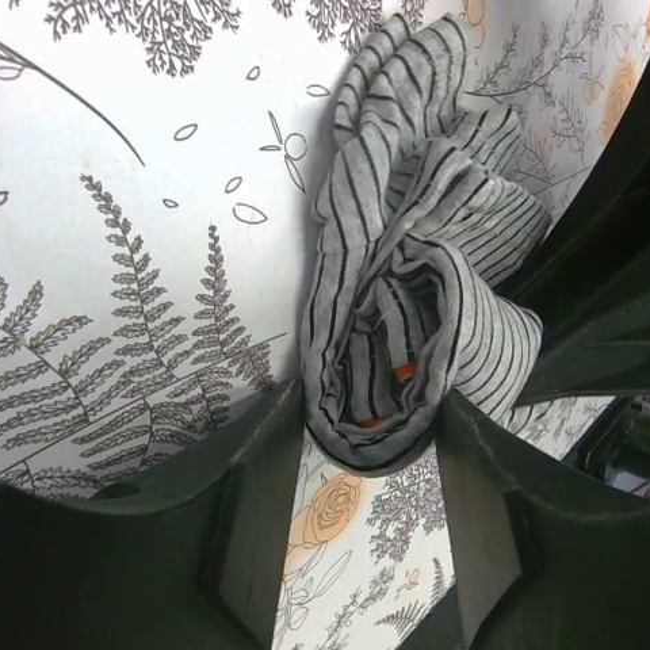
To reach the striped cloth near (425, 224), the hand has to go right.
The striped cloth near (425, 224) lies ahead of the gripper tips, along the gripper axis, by 4 centimeters.
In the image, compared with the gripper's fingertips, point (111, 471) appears lower.
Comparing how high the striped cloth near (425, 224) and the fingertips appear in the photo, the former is higher.
